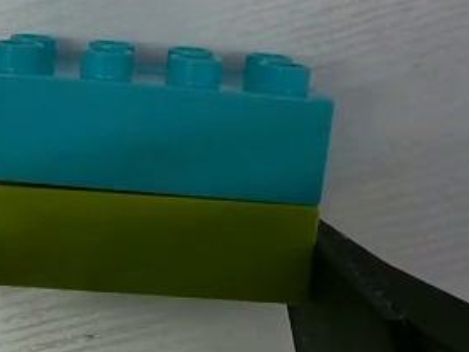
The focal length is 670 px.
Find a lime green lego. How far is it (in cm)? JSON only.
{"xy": [29, 237], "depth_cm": 12.0}
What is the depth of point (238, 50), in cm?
14.3
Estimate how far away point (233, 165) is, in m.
0.117
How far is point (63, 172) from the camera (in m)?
0.118
